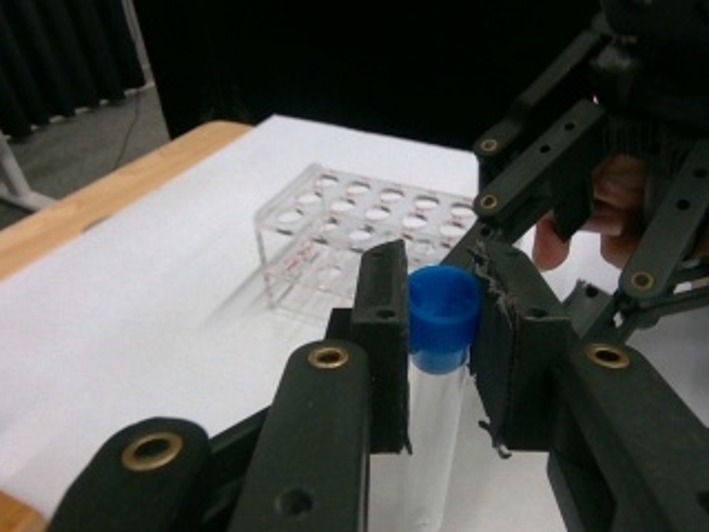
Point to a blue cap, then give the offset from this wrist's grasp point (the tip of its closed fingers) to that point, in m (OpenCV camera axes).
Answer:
[442,318], offset (-0.002, 0.004, -0.017)

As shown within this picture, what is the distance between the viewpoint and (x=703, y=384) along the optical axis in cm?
27.1

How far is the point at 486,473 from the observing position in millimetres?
235

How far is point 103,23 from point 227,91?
1099 mm

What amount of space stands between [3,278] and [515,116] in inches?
16.16

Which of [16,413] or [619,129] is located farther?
[16,413]

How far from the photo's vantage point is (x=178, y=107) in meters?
1.439

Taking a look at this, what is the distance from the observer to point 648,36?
137 mm

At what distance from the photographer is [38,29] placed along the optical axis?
1.905 meters

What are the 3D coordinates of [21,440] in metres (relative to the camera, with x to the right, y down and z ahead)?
(-0.172, 0.090, 0.261)

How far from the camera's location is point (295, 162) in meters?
0.507

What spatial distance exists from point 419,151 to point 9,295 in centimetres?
38.7

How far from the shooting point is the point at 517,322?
0.239 ft

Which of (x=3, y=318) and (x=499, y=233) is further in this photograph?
(x=3, y=318)

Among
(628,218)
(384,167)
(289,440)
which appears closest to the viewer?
(289,440)

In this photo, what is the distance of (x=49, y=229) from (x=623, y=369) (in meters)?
0.497

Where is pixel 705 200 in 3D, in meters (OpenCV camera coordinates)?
(0.091, -0.017, 0.117)

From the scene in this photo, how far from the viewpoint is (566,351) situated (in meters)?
0.071
